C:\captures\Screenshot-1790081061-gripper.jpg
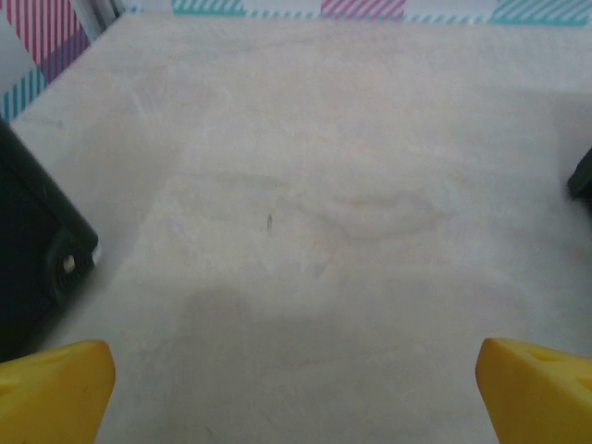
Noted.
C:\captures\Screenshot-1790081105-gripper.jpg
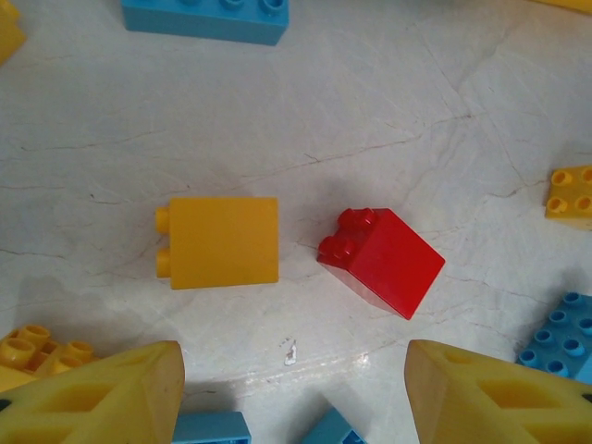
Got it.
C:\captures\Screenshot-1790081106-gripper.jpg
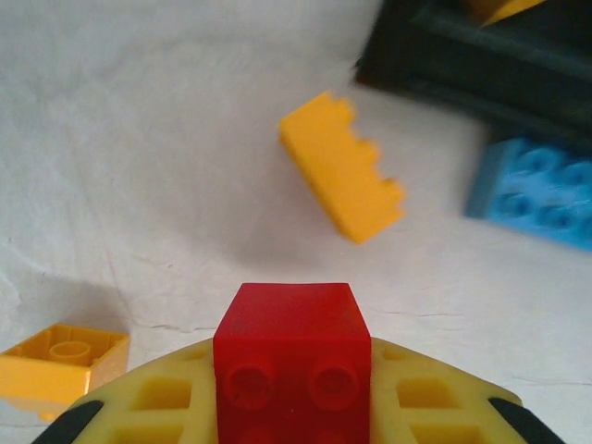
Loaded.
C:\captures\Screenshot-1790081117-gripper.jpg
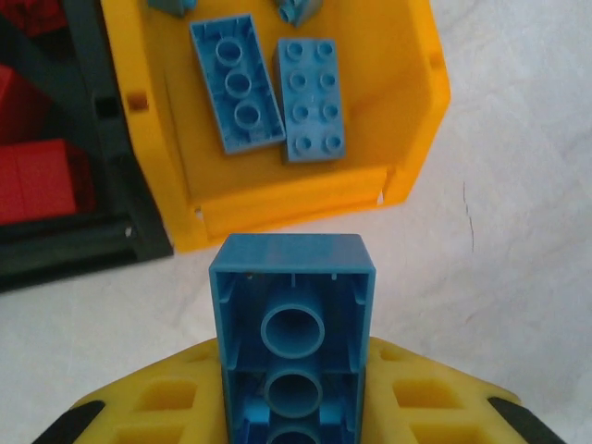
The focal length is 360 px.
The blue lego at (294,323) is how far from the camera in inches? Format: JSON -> {"result_in": 3.2}
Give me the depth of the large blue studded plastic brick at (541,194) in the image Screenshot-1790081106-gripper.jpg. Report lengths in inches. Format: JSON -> {"result_in": 5.1}
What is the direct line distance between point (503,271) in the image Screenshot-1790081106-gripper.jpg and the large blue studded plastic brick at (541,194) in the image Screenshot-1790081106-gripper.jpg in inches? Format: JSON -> {"result_in": 1.5}
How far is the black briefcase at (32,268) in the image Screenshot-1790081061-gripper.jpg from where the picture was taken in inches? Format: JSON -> {"result_in": 6.1}
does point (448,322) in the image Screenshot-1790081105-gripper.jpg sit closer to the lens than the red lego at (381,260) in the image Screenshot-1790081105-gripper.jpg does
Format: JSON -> {"result": false}
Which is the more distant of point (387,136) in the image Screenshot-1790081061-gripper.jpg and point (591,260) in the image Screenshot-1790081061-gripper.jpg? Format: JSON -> {"result": "point (387,136) in the image Screenshot-1790081061-gripper.jpg"}
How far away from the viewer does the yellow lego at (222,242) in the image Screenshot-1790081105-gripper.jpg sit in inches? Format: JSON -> {"result_in": 5.0}
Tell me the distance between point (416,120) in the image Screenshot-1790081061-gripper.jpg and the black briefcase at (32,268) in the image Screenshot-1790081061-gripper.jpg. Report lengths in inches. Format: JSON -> {"result_in": 9.5}
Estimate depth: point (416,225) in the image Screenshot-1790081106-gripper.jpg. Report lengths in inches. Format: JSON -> {"result_in": 5.9}
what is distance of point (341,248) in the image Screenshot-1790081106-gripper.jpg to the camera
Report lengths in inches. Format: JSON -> {"result_in": 5.9}
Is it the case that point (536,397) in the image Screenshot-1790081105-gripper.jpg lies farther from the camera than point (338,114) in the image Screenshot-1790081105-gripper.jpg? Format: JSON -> {"result": false}
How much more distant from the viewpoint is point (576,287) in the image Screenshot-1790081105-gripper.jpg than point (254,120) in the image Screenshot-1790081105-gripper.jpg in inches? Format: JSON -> {"result_in": 2.7}
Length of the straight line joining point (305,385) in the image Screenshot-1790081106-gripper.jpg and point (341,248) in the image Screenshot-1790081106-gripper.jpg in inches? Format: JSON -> {"result_in": 3.4}
